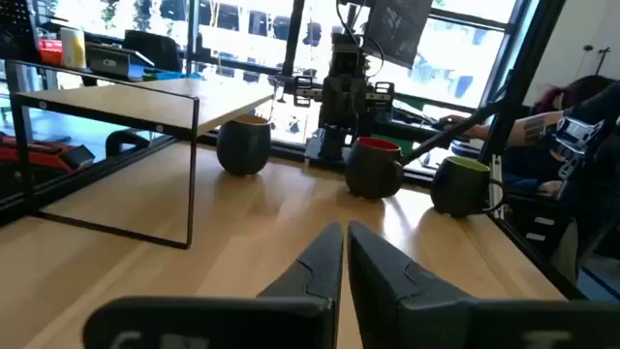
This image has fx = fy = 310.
What translation, sideways and vertical only, points the jaws at the wooden board at <72, 267>? Answer in mm. Reply in plain English.
The in-plane displacement between the gripper axis and the wooden board at <72, 267> amounts to 257 millimeters to the left and 139 millimeters down.

find the forward offset of the wooden board at <72, 267> from the fingertips along the tool axis
Answer in mm. Reply in plain English.
The forward offset of the wooden board at <72, 267> from the gripper's fingertips along the tool axis is 169 millimeters.

